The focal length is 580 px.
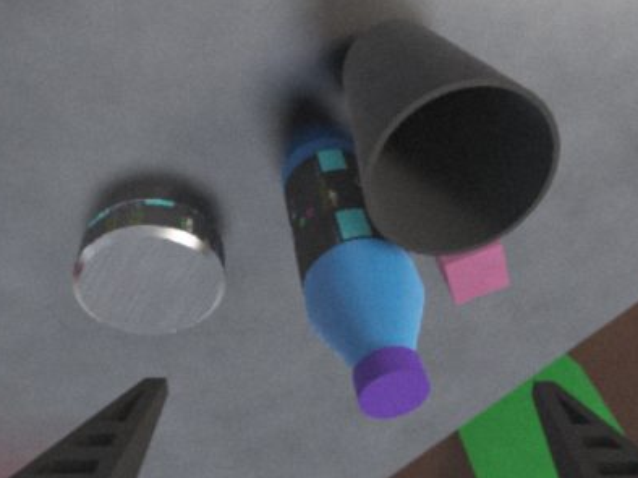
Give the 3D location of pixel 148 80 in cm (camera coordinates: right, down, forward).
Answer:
(-8.9, -8.4, 30.9)

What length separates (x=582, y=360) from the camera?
190.2 centimetres

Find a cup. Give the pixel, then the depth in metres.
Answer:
(446,145), 0.309 metres

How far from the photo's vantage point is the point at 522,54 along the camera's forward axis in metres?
0.330

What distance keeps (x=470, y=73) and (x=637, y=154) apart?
24.2 centimetres

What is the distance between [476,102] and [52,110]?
22.1 cm

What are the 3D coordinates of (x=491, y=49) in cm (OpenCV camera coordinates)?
(10.1, -11.1, 32.5)

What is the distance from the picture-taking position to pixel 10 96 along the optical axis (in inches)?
12.01

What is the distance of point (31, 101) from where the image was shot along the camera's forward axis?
308mm

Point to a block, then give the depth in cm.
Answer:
(473, 271), 37.8 cm

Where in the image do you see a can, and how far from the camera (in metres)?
(149, 268), 0.341 metres

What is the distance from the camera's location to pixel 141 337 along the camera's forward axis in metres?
0.422

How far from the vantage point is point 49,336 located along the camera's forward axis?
0.408 meters

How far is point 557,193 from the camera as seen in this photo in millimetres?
400

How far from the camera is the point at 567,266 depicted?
449 millimetres

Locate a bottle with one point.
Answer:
[355,279]
